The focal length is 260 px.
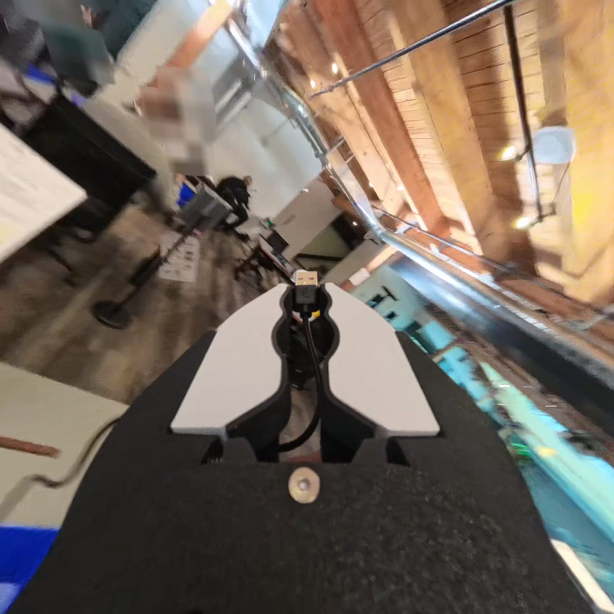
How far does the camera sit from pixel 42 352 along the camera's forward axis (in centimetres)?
135.2

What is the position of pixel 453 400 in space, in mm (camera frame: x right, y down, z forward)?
(40, 25, 70)

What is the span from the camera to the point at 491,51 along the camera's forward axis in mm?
2041

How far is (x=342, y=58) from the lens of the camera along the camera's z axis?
121.47 inches

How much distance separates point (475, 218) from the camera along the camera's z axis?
3222 mm

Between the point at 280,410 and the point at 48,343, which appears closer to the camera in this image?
the point at 280,410

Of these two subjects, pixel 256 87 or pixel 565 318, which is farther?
pixel 256 87

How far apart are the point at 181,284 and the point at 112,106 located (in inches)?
69.27

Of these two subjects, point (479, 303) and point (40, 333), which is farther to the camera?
point (479, 303)

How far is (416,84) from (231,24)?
306.9 centimetres

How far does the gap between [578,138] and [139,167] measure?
8.844ft

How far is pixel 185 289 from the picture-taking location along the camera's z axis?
289.2 centimetres

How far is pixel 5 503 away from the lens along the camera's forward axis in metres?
0.467

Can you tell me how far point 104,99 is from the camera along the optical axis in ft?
11.103

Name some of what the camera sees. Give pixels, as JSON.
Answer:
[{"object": "USB cable", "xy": [305, 292]}]

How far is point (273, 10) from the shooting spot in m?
2.564

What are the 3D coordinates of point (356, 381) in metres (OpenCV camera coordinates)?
(0.014, 0.022, 0.075)

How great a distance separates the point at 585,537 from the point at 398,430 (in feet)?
23.493
